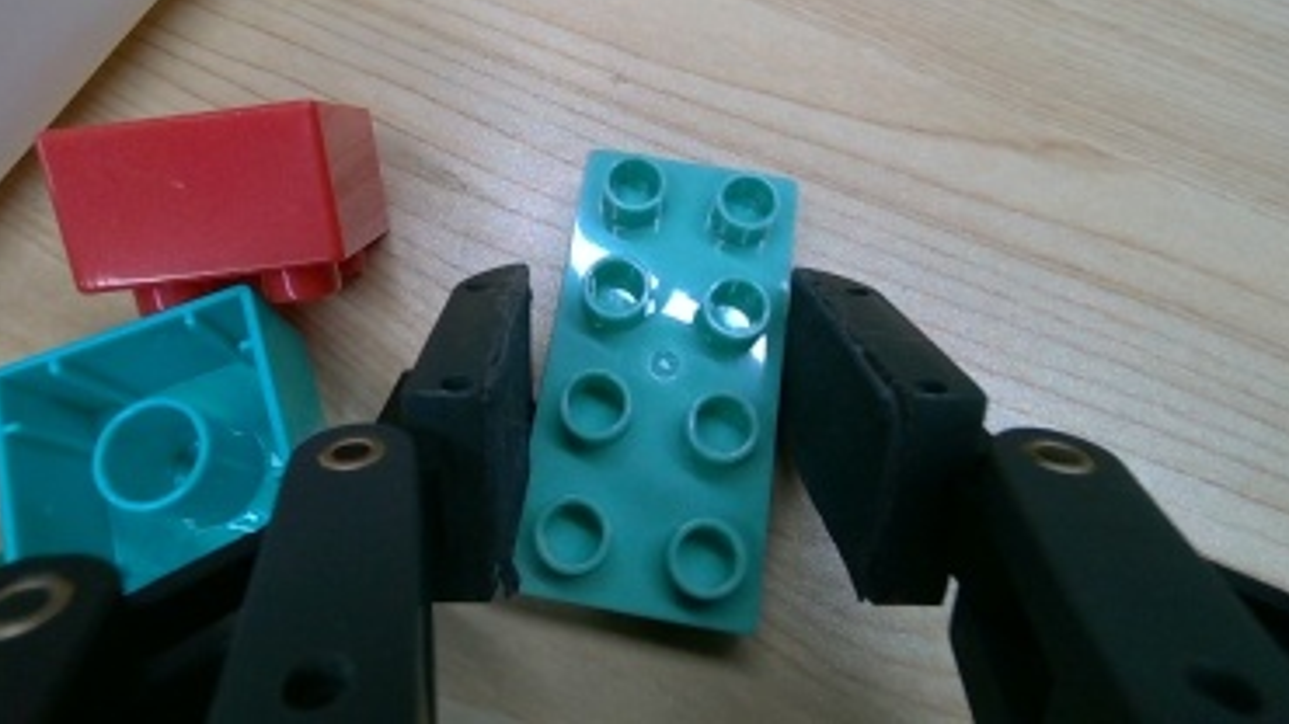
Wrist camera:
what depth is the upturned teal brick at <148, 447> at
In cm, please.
9.0 centimeters

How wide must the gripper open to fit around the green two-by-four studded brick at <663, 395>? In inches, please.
1.1 inches

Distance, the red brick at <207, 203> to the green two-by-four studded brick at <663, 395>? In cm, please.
5.8 centimeters

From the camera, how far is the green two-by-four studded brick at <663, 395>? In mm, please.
93 millimeters

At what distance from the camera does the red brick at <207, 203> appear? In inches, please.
3.4 inches

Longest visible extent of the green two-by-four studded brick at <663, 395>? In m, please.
0.057 meters

